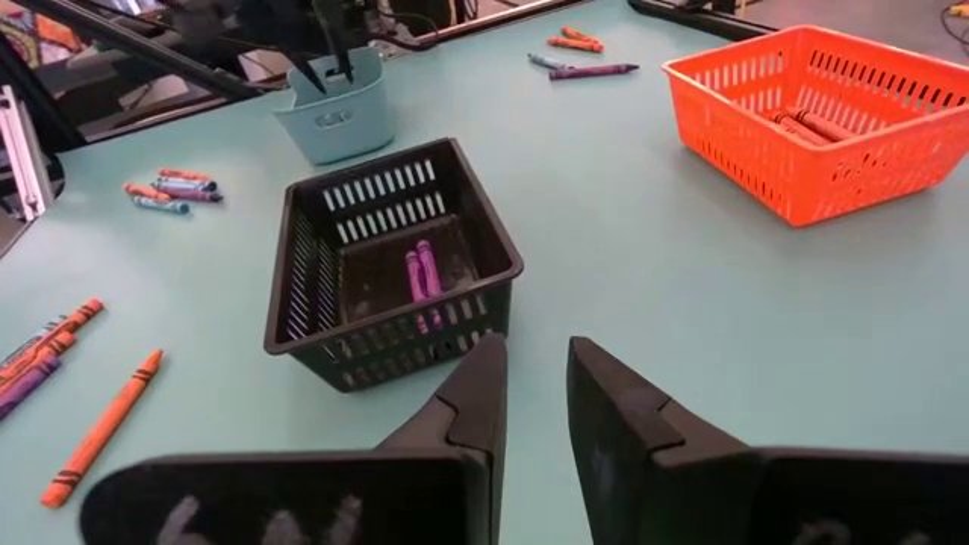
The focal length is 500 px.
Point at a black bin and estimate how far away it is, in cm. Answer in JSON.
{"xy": [386, 258], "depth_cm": 32.2}
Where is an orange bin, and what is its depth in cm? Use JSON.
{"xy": [803, 106], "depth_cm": 35.7}
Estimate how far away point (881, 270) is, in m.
0.238
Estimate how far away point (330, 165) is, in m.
0.460
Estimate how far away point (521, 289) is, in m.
0.276
